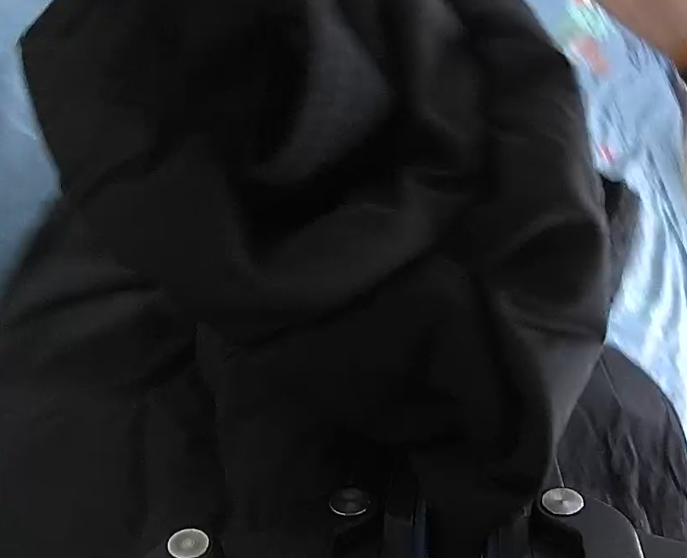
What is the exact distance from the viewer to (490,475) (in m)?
0.072

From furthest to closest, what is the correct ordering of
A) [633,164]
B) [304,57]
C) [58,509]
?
[633,164]
[58,509]
[304,57]

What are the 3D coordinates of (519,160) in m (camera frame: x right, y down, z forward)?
(0.025, -0.017, 0.070)

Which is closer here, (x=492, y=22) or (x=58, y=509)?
(x=492, y=22)

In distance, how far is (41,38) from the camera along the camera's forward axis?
8.1cm

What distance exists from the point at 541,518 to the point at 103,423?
0.203 metres

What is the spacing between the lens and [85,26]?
3.02 inches

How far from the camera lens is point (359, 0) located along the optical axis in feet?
0.228

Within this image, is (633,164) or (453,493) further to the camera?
(633,164)

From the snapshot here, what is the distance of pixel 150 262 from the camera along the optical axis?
0.075 meters

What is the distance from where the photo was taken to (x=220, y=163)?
7.1 cm

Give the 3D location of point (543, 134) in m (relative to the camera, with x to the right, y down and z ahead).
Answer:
(0.029, -0.021, 0.070)

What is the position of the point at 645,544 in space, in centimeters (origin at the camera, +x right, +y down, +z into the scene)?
(4.3, 4.1, 6.2)

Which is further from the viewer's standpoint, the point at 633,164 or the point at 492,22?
the point at 633,164

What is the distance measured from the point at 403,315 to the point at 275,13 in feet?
0.147

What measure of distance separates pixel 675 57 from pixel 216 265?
1.814 m

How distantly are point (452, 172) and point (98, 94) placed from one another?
59mm

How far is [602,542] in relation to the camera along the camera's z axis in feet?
0.198

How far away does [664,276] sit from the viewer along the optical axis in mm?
709

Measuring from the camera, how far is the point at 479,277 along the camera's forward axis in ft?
0.225

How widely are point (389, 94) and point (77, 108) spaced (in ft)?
0.173

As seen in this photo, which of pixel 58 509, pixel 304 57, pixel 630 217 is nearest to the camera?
pixel 304 57
